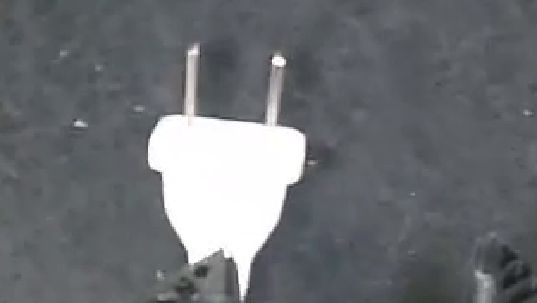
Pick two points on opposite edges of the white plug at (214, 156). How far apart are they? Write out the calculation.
Physical size ≈ 2.4 cm
Edges: (154, 130), (288, 189)
Size in the image = √((288 − 154)² + (189 − 130)²) = 146 px
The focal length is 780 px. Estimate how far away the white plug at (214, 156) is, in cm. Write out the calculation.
Depth = focal length × physical size / size in the image = 780 × 2.4 / 146 = 12.8 cm
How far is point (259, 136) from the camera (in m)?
0.13
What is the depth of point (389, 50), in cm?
12.5
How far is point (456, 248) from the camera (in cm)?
14.2
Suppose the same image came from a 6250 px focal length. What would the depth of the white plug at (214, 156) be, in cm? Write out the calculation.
Depth = focal length × physical size / size in the image = 6250 × 2.4 / 146 = 102.7 cm
